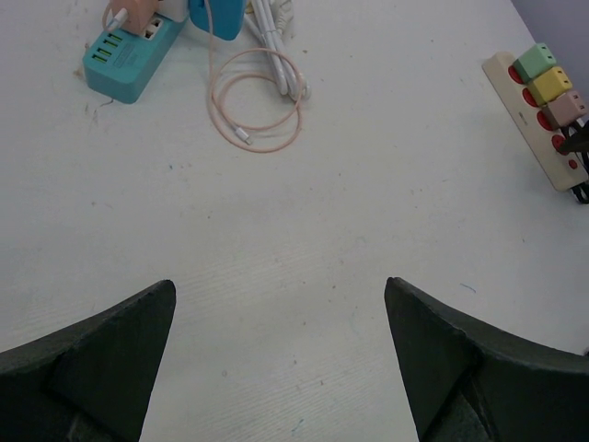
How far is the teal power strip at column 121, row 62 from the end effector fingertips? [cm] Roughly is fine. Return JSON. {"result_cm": 31}
